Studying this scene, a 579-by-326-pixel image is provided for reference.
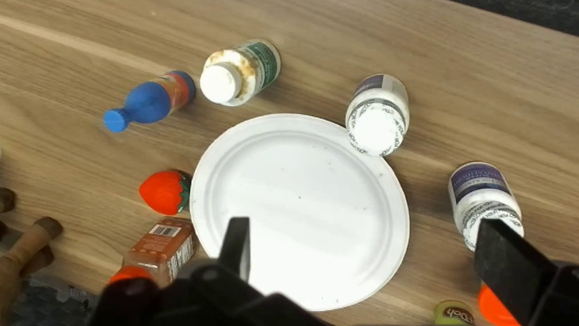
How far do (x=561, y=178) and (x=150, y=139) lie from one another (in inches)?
15.10

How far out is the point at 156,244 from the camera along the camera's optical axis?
1.378 feet

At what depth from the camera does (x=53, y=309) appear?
21.97 inches

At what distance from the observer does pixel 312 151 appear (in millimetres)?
380

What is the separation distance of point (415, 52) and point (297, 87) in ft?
0.340

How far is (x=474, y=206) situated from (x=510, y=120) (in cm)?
9.0

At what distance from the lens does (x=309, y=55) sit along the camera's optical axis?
368 millimetres

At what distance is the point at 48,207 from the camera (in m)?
0.516

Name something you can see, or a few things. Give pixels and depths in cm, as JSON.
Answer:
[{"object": "white bottle", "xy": [378, 115], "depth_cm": 28.7}, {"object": "orange plushie", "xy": [165, 192], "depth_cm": 41.5}, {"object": "white plate", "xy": [300, 212], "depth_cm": 42.9}]

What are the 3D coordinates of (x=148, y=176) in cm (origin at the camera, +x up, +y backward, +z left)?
(-1.4, -46.0, 15.4)

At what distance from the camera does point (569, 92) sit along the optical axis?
330mm

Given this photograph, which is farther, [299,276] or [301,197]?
[299,276]

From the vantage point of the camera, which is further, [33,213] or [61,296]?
[61,296]

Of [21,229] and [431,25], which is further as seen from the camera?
[21,229]

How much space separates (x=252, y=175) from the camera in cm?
42.3

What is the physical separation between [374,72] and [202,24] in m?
0.158

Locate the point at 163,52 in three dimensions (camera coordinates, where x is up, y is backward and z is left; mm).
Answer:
(103, -400, 119)

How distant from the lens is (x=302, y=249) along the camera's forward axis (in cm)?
44.6
